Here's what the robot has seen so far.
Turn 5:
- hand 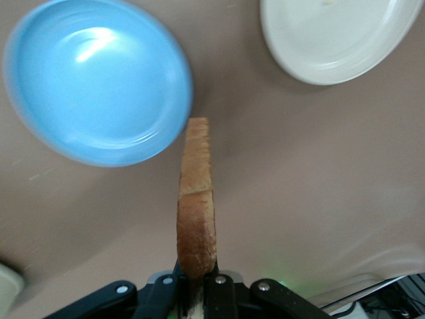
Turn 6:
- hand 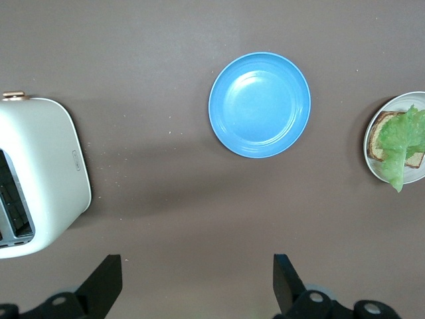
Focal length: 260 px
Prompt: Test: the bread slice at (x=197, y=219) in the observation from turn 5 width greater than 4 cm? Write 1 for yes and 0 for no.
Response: 0

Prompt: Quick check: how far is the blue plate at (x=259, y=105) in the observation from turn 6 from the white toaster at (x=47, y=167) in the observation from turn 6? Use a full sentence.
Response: The 3D distance between the blue plate at (x=259, y=105) in the observation from turn 6 and the white toaster at (x=47, y=167) in the observation from turn 6 comes to 37.6 cm.

